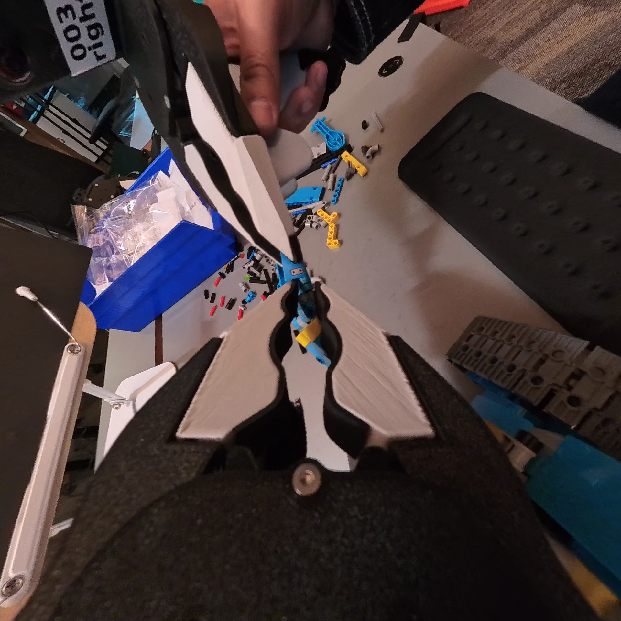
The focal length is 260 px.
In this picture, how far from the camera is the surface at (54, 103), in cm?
The surface at (54, 103) sits about 338.7 centimeters away.
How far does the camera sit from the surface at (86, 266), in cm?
Approximately 33.7 centimeters.
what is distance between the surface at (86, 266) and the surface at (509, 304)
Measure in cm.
47.1 centimeters
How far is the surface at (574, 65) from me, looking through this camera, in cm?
That's 91.6 centimeters.
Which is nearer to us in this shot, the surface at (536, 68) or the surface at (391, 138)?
The surface at (391, 138), I think.
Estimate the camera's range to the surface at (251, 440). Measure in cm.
That's 6.6 centimeters.
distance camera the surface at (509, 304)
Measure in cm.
That's 21.0 centimeters.
